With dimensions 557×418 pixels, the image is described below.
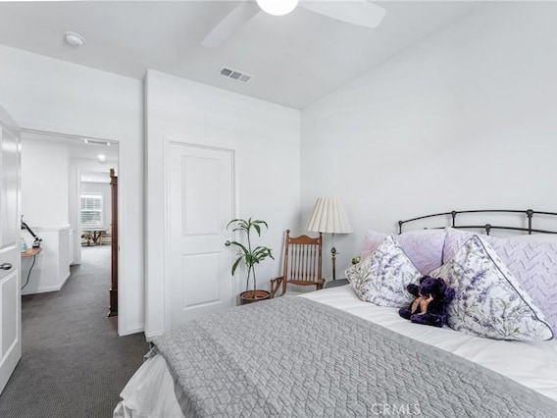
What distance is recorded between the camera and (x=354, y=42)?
229 cm

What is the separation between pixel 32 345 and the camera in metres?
2.72

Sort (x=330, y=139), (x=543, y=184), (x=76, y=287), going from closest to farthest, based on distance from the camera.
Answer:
(x=543, y=184)
(x=330, y=139)
(x=76, y=287)

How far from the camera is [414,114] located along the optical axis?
90.9 inches

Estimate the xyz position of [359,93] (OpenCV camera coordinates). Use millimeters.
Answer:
(828, -1170, 2843)

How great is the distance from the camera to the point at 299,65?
267cm

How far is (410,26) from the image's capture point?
2.10 meters

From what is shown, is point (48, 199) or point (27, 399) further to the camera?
point (48, 199)

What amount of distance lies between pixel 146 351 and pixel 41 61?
8.96ft

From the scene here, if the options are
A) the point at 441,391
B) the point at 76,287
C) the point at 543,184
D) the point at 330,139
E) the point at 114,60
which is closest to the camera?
the point at 441,391

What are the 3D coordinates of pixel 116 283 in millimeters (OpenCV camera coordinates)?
(-1950, 895, 3509)

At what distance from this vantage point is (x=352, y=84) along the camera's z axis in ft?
9.59

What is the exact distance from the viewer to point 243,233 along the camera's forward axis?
340 centimetres

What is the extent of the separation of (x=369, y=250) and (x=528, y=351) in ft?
3.53

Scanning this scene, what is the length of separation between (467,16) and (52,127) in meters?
3.47

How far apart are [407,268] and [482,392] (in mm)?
868

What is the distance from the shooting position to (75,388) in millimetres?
2077

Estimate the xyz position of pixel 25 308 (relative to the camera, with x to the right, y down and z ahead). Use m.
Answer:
(-3.24, 1.28, 3.79)

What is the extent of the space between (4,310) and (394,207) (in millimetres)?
3049

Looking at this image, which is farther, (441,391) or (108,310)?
(108,310)

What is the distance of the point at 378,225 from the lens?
263 cm

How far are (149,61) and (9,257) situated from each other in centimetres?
194

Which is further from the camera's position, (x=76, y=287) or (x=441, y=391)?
(x=76, y=287)
